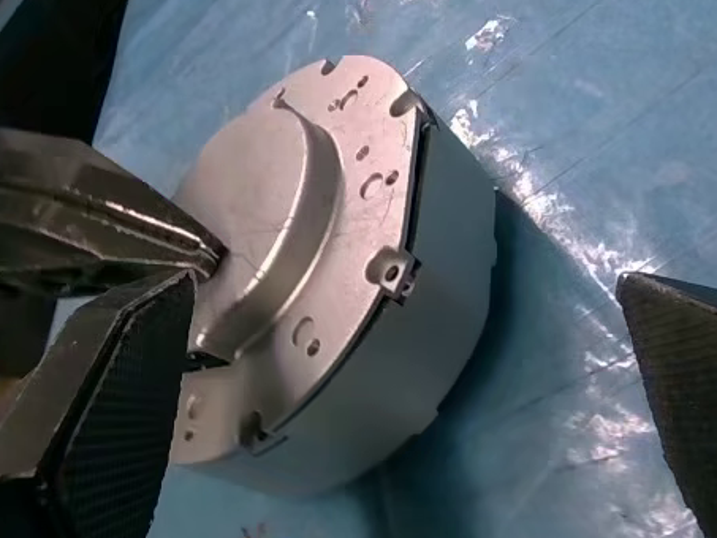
Input: I need to know if the point at (x=59, y=355) is closer than 0.1 m to the camera.
Output: yes
Input: Depth reading at the point at (x=242, y=383), in m? Just the number.
Output: 0.115
Input: Tell me the distance between the camera and the point at (x=364, y=10). Answer in m. Just the number.
Output: 0.230
